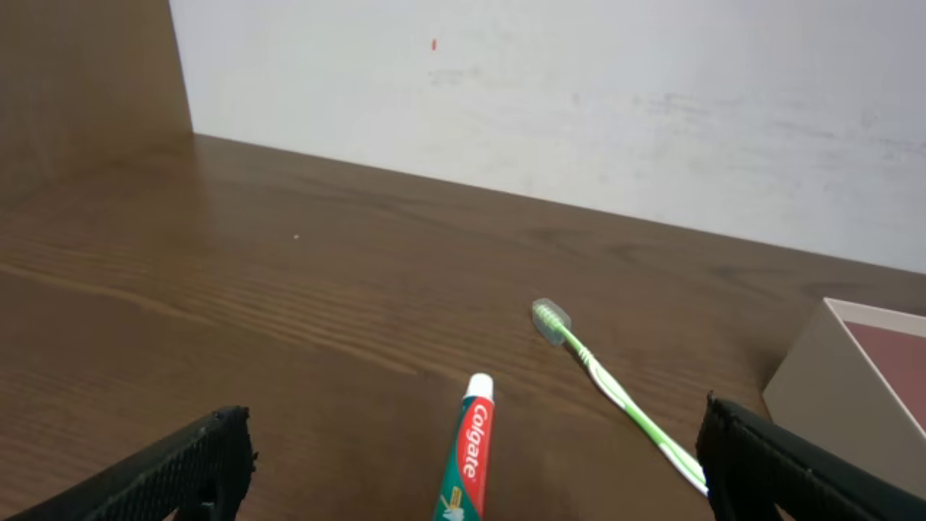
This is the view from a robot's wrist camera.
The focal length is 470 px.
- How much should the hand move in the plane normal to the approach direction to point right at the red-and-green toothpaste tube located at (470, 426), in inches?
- Right by 0.1 inches; down by 5.3 inches.
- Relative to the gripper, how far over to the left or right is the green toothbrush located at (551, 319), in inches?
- Right by 2.6 inches.
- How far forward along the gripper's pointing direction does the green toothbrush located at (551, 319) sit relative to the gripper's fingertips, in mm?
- Roughly 240 millimetres.
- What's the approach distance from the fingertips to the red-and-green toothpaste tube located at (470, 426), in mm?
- Roughly 133 millimetres.
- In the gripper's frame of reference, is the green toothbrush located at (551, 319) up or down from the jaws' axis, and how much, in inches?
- Down by 5.1 inches.
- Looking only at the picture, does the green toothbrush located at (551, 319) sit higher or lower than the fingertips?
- Higher.
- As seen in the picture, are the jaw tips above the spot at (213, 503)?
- Yes.
